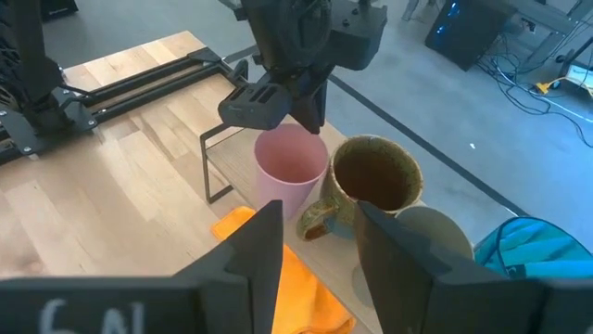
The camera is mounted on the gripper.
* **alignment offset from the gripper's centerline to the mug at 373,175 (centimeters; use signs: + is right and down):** [8.6, 8.8]
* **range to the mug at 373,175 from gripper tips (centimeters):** 28.4
